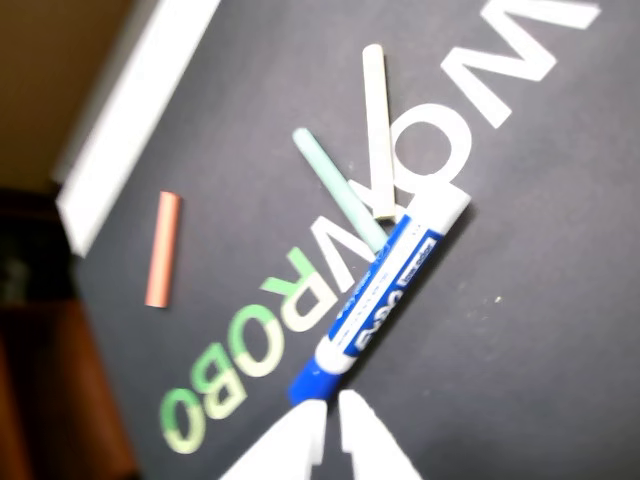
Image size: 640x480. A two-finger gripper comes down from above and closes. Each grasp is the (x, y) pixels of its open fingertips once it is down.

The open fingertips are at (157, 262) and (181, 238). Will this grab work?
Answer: No

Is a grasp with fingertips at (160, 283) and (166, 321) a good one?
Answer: No

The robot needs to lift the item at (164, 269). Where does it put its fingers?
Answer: [[152, 245], [188, 256]]

